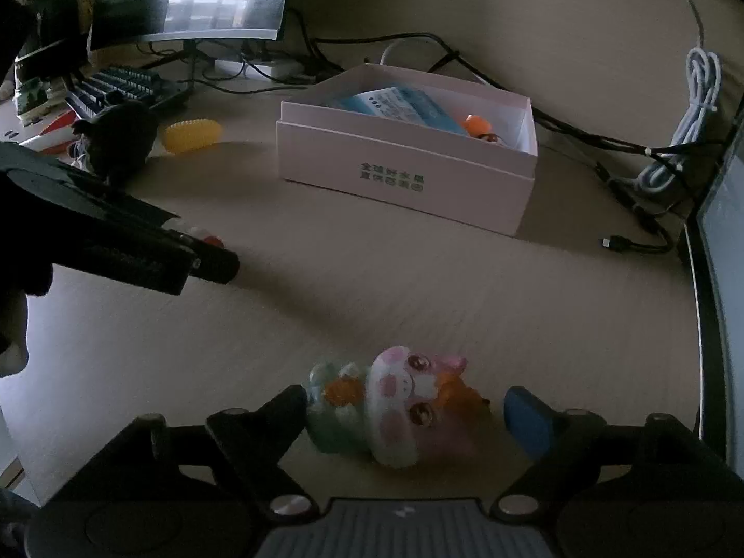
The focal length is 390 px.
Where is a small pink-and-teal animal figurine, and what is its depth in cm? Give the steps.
Location: (409, 409)
Edges: (388, 348), (405, 467)
Apparent span = √((405 - 388)² + (467 - 348)²) = 120 px
Physical span ≈ 3.9 cm
Depth = focal length · physical span / apparent span = 390 · 3.9 / 120 = 12.7 cm
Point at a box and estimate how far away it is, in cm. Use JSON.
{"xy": [461, 178], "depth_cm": 26.9}
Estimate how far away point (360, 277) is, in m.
0.236
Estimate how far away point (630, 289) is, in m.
0.270
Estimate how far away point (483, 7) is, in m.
0.384
